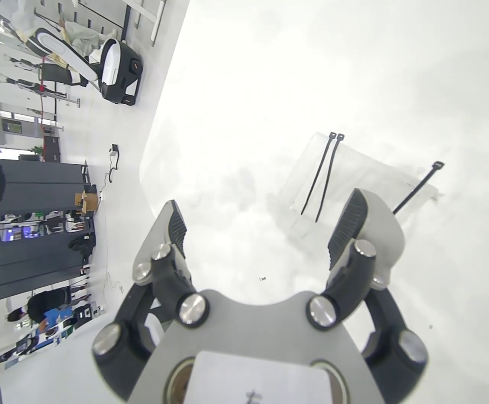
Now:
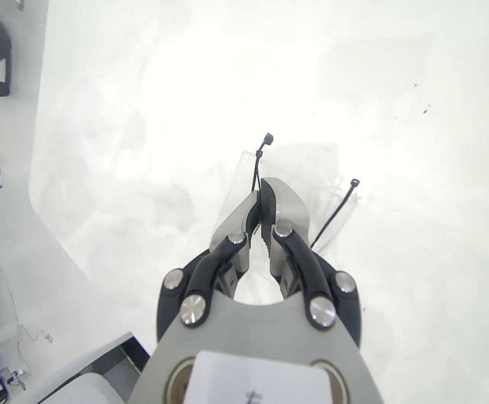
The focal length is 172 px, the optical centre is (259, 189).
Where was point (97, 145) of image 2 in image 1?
[190, 134]
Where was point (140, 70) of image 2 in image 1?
[232, 74]
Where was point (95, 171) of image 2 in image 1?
[185, 154]
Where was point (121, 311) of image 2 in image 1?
hidden
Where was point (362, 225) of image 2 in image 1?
[444, 225]
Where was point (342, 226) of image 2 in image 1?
[415, 223]
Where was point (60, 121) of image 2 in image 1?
[169, 116]
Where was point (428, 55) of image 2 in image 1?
out of view
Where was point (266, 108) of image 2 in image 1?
[340, 99]
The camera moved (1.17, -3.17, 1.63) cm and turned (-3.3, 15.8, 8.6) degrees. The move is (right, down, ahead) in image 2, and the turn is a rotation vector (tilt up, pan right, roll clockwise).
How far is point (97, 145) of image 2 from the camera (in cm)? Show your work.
Match in image 1: (190, 134)
Lens distortion: small
Corrected for the turn = (190, 134) rotated by (3.3, -15.8, -8.6) degrees = (113, 129)
Disparity in x = 113 - 97 = 16 px
Pixels from centre = 113 - 259 = -146 px
Depth = (focal length × move right - pixels from centre × move ahead) / disparity = (172 × 1.17 - (-146) × 1.63) / 16 = (201.24 - (-237.98)) / 16 = 439.22 / 16 = 27.5 cm
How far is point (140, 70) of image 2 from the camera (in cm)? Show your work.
Match in image 1: (232, 74)
Lens distortion: small
Corrected for the turn = (232, 74) rotated by (3.3, -15.8, -8.6) degrees = (156, 56)
Disparity in x = 156 - 140 = 16 px
Pixels from centre = 156 - 259 = -103 px
Depth = (focal length × move right - pixels from centre × move ahead) / disparity = (172 × 1.17 - (-103) × 1.63) / 16 = (201.24 - (-167.89)) / 16 = 369.13 / 16 = 23.1 cm
